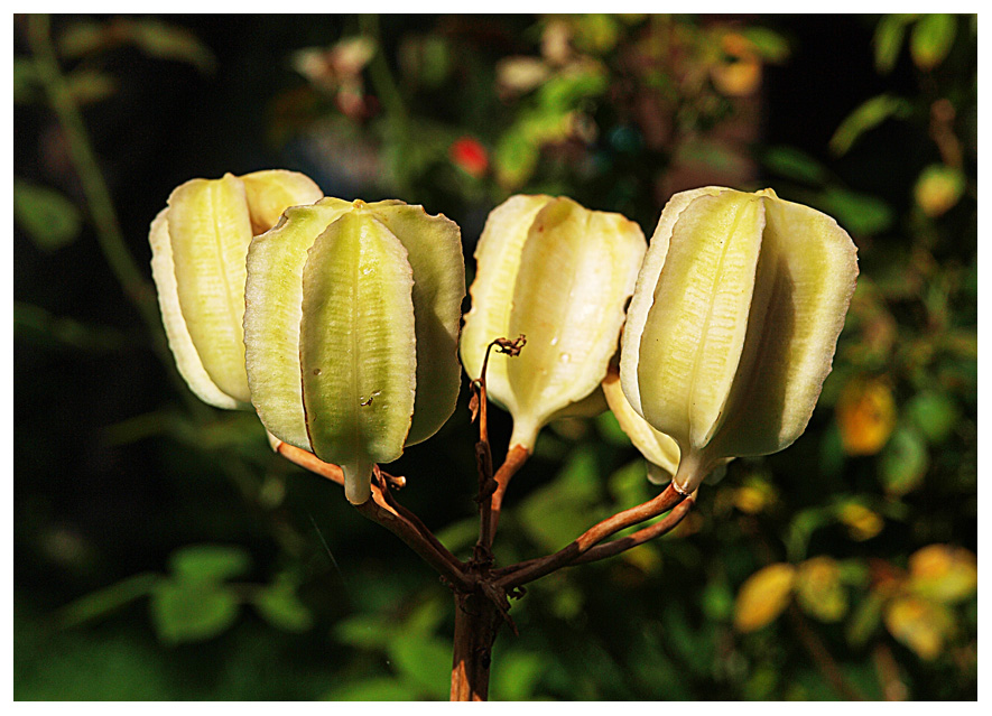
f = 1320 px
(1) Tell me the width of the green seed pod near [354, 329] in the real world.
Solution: Width-wise, the green seed pod near [354, 329] comes in at 25 mm.
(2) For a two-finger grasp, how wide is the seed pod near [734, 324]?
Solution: The width of the seed pod near [734, 324] is 24 mm.
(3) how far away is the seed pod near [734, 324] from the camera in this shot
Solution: Looking through the camera, the seed pod near [734, 324] is about 153 mm away.
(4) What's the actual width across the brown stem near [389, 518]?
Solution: The breadth of the brown stem near [389, 518] is about 3 mm.
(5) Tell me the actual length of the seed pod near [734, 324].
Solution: Physically, the seed pod near [734, 324] is about 36 mm in length.
